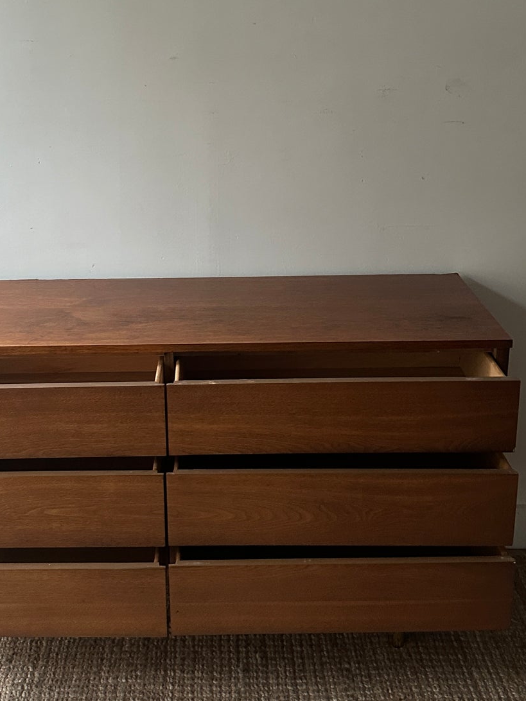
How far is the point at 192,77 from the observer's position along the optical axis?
176 centimetres

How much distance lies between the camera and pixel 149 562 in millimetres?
1672

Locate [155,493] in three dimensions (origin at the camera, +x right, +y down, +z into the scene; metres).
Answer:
(-0.19, 0.25, 1.58)

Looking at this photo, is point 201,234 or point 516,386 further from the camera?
point 201,234

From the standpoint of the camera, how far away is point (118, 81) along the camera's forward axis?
5.75ft

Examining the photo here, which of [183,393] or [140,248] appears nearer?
[183,393]

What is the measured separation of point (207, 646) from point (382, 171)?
103cm

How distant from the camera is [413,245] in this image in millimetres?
1911

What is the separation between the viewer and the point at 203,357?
5.76ft

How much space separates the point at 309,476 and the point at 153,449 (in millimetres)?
277

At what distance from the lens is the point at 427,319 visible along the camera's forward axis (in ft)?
5.44

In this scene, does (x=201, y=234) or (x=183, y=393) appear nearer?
(x=183, y=393)

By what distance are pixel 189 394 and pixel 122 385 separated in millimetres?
116

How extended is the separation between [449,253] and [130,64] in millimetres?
782

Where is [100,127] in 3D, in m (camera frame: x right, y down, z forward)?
(-0.33, -0.46, 1.78)

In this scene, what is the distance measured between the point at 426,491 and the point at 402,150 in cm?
70

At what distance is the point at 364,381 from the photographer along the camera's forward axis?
155cm

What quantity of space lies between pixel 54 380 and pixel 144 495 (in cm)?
39

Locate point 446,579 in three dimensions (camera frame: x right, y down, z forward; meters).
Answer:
(0.32, 0.40, 1.65)

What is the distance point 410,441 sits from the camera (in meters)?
1.60

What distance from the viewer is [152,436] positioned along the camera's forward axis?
61.6 inches
